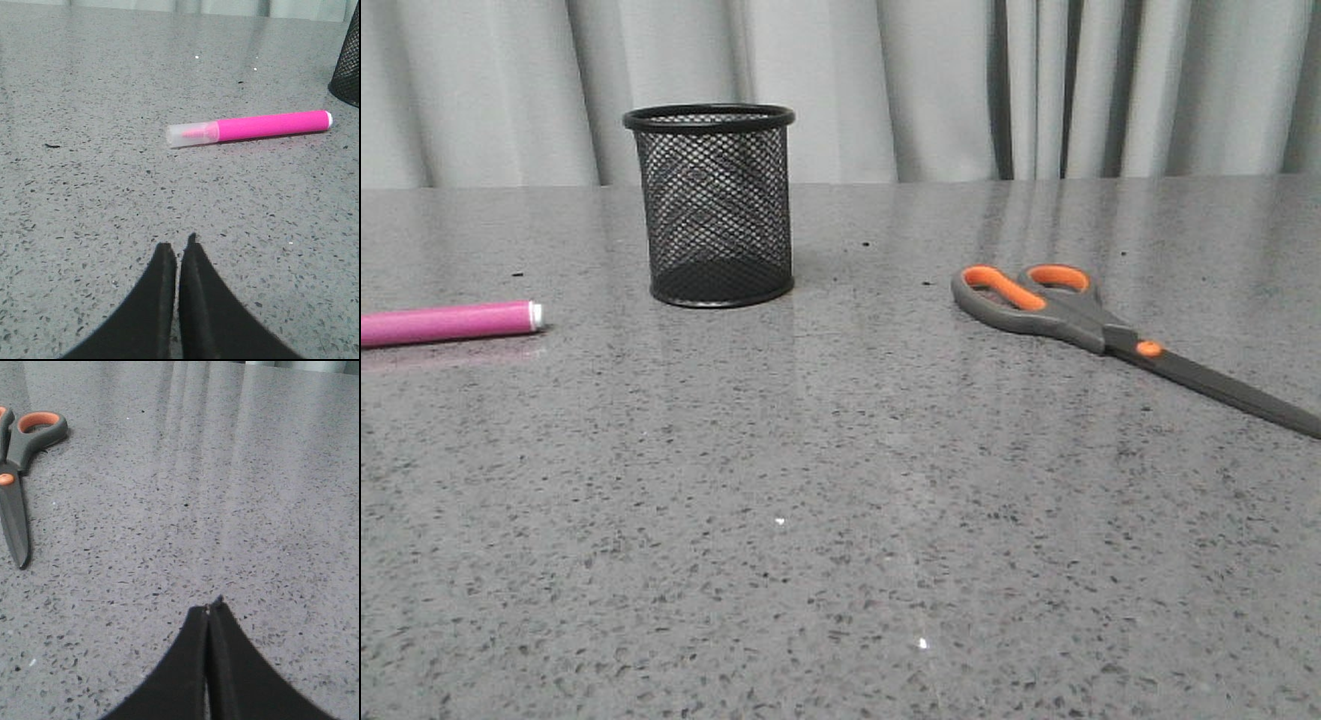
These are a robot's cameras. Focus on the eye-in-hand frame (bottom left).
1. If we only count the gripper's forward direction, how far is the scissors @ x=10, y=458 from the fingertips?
Roughly 15.8 centimeters ahead of the tips.
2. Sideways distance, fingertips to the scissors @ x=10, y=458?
Just about 13.6 centimeters to the left.
